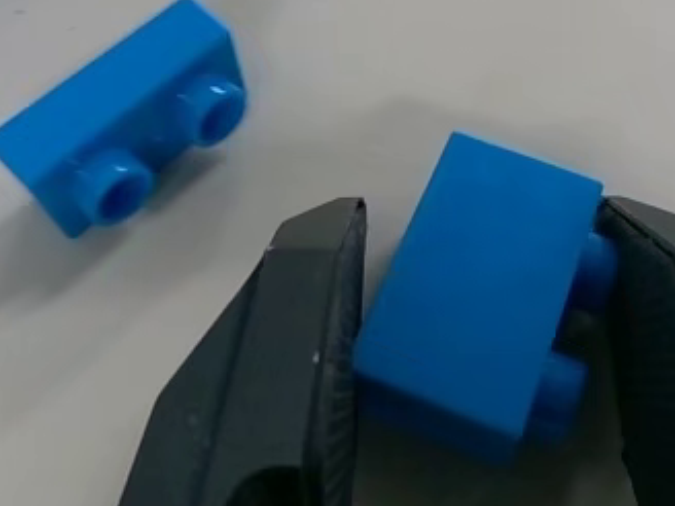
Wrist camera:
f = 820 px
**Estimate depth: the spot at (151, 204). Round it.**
4 inches.

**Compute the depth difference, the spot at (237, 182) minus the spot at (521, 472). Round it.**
1 inch.

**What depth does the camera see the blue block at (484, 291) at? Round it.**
3 inches.

